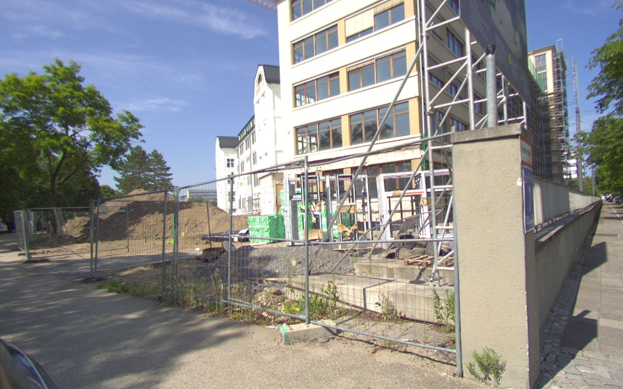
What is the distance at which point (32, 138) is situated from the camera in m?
25.3

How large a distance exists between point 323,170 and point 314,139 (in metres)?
7.57

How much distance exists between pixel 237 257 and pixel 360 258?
3559mm

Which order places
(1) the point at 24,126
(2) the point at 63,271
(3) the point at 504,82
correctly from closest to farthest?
1. (3) the point at 504,82
2. (2) the point at 63,271
3. (1) the point at 24,126

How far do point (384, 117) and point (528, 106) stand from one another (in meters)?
4.38

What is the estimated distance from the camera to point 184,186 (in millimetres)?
6337

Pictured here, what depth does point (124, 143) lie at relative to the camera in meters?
26.3

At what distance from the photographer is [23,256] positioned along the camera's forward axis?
15877 mm

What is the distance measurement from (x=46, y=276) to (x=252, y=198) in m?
59.5

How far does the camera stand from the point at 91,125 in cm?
2189

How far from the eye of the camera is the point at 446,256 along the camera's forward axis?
253 inches

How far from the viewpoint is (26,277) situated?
402 inches

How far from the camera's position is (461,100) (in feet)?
14.0

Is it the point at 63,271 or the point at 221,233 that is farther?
the point at 221,233

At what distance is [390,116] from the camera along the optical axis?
4.83 m

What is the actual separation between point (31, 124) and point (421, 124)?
26599mm

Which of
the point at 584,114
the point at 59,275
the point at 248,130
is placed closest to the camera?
the point at 59,275

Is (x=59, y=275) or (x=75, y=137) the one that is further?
(x=75, y=137)

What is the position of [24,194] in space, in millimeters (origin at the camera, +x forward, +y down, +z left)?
(50400, 44, 40428)

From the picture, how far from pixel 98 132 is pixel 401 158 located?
19.8m

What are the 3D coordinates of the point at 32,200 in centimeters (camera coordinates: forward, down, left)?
(5889, 100, 4600)

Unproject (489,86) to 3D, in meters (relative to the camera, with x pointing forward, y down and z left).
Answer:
(2.82, -0.84, -1.43)

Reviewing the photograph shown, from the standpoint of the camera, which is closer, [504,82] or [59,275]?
[504,82]
